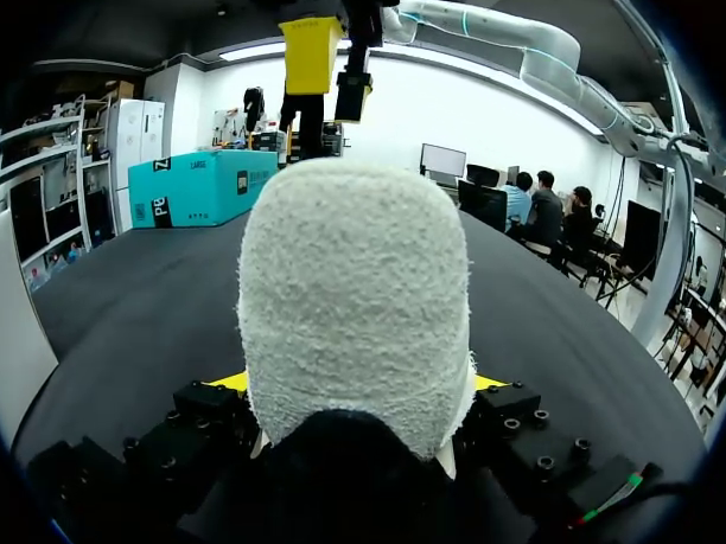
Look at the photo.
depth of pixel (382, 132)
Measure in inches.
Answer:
111.9 in
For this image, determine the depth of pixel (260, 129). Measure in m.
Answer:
2.594 m
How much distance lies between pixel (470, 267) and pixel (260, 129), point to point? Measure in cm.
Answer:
320.7 cm
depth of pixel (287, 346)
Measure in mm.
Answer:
55 mm
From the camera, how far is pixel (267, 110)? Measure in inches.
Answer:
105.6 in
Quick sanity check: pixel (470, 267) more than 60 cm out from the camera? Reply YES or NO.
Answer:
NO
